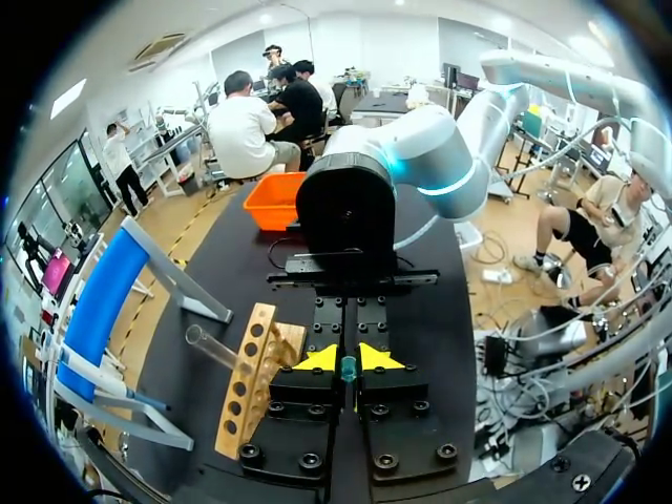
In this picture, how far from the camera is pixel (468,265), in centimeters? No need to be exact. 136 centimeters
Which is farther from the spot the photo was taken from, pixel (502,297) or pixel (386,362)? Pixel (502,297)
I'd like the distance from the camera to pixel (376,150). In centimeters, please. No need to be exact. 24 centimeters
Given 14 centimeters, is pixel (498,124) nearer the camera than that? No
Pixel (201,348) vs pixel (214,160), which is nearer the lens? Pixel (201,348)
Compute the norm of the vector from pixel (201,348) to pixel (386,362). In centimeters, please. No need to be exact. 18 centimeters
